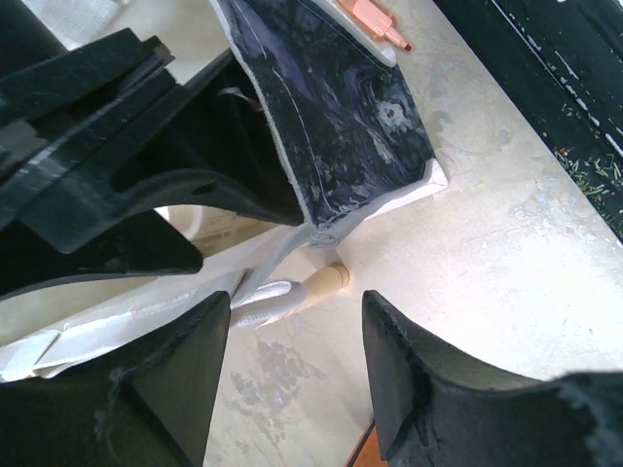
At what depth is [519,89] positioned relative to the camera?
357 mm

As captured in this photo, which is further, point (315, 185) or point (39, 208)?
point (315, 185)

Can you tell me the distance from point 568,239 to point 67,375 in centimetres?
40.5

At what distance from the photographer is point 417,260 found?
1.400 feet

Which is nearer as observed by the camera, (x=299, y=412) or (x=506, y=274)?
(x=506, y=274)

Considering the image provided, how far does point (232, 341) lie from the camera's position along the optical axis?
582 millimetres

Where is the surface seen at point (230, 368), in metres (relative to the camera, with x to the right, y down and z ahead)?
(-0.136, 0.207, 0.594)

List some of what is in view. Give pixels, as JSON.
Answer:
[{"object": "handle strap", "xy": [263, 298]}, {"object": "panel", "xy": [341, 117]}]

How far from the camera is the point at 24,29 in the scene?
105 millimetres

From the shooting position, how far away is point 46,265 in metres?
0.141

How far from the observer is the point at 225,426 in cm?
62.4

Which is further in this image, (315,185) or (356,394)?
(356,394)

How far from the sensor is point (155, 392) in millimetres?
78

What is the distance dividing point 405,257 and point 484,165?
128 mm

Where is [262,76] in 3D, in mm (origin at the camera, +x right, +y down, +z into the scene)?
(-21, -61, 145)

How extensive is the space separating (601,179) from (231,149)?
354mm

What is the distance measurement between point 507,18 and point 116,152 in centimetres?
39.4

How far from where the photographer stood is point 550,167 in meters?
0.354
